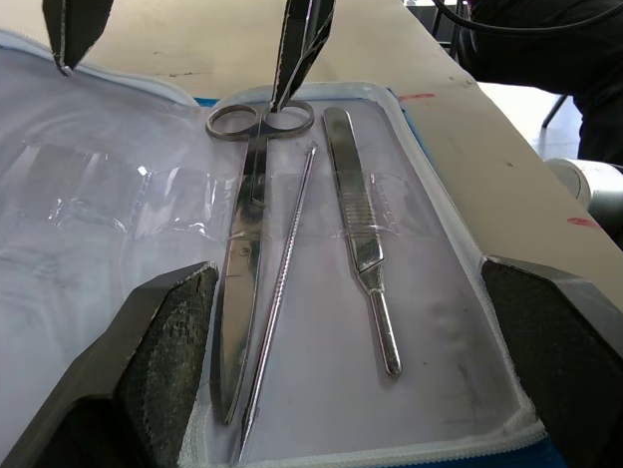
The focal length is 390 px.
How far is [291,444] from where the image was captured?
0.076 m

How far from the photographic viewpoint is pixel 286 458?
74mm

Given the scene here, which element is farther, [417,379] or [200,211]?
[200,211]

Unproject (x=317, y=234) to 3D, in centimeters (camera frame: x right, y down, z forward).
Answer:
(0.2, 0.0, 11.6)

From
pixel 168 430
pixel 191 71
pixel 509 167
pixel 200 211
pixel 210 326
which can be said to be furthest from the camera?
pixel 191 71

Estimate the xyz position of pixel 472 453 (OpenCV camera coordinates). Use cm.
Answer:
(3.1, 4.2, 7.3)

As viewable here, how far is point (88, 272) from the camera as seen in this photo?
101mm

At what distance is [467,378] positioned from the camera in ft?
0.275

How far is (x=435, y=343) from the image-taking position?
0.090m

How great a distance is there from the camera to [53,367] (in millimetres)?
82

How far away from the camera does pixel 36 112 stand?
0.460ft

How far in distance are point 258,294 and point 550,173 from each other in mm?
122

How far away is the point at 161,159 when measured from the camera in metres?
0.140

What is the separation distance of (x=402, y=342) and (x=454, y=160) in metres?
0.089

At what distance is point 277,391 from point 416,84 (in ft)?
0.569

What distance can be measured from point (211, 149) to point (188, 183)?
0.071 feet

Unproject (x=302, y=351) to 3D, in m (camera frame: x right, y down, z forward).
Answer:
(-0.002, 0.027, 0.090)

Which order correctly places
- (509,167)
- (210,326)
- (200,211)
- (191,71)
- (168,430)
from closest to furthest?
(168,430)
(210,326)
(200,211)
(509,167)
(191,71)

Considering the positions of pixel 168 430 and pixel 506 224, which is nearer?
pixel 168 430

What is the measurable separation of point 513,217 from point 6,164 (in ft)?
0.551

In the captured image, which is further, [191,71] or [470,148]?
[191,71]

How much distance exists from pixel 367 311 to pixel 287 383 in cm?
2.6

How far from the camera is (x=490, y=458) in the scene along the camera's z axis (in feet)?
0.239
